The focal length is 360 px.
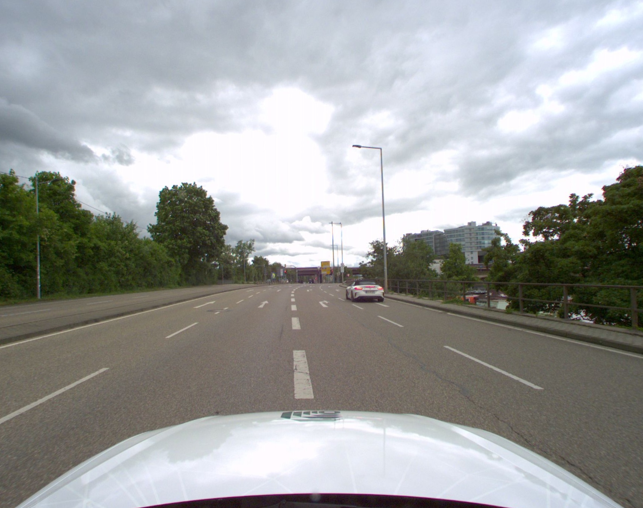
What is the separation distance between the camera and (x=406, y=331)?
985 centimetres

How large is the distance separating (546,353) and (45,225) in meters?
26.1

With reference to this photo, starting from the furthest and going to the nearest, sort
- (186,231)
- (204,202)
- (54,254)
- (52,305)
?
(204,202) > (186,231) > (54,254) > (52,305)

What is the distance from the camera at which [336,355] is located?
22.6 ft

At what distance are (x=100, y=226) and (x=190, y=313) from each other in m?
25.8

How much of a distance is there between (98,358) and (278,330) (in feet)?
14.9

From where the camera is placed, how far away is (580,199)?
1626cm

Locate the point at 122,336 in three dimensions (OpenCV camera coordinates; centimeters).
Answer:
(-517, 210, 908)

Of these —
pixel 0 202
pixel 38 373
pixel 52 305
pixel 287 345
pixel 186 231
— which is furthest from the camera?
pixel 186 231

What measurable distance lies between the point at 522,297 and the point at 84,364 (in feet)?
43.8

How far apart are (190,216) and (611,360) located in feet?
172

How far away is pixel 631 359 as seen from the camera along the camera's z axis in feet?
21.9

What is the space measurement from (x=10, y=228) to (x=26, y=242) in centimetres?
142

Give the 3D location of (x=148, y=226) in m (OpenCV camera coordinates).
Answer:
(-27.67, -4.22, 56.54)

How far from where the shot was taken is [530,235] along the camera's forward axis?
16.2 metres

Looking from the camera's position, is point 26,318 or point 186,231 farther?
point 186,231

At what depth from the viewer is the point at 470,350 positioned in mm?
7292

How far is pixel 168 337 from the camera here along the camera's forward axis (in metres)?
8.93

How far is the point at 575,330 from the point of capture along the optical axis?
9.00 meters

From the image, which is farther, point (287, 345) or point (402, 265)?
point (402, 265)

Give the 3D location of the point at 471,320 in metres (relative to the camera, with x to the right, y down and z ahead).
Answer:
(4.98, 2.23, 12.32)

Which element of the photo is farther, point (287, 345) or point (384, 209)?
point (384, 209)

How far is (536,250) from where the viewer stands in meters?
12.5
